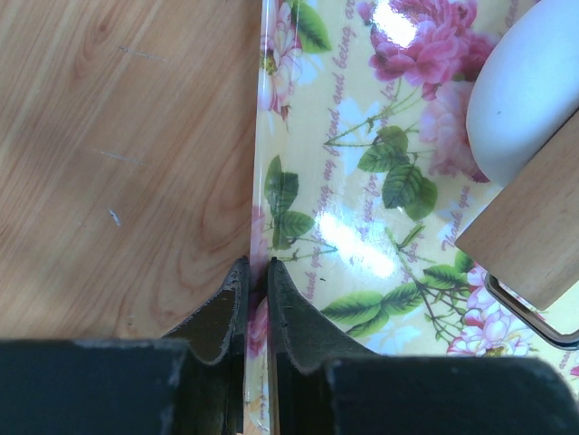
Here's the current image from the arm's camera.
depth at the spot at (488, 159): 0.121 meters
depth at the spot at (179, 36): 0.125 meters
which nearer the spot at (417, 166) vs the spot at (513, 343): the spot at (417, 166)
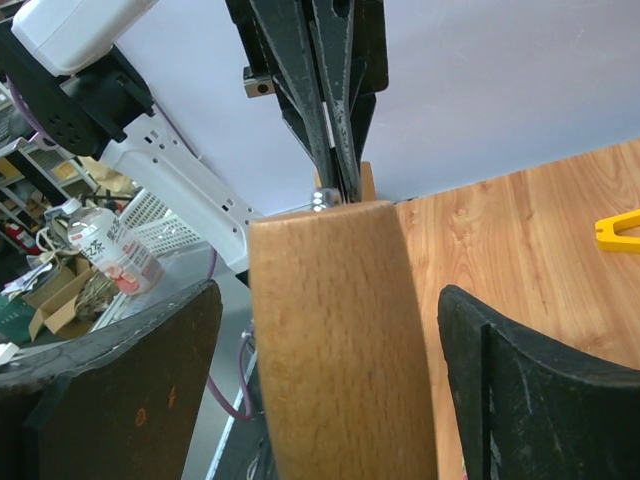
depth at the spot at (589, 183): 0.550 meters
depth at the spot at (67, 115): 0.407 meters
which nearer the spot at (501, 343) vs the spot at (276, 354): the spot at (501, 343)
